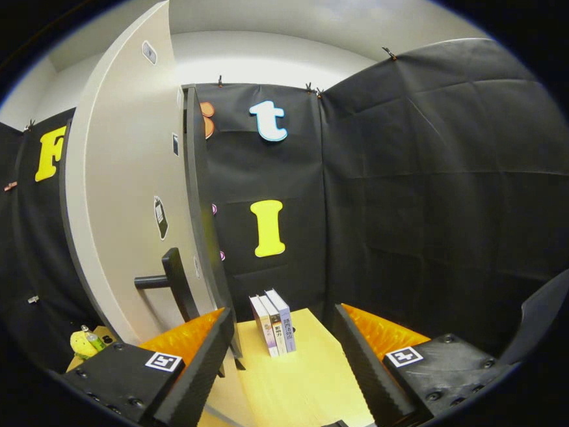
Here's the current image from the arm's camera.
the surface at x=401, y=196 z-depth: 0.79 metres.
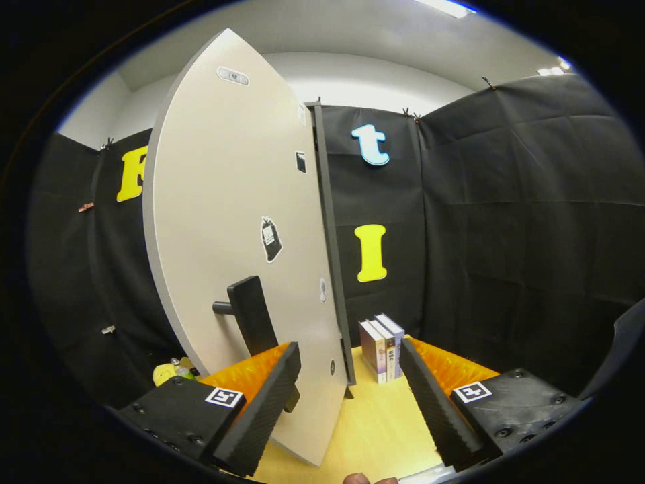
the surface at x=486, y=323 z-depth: 0.75 metres.
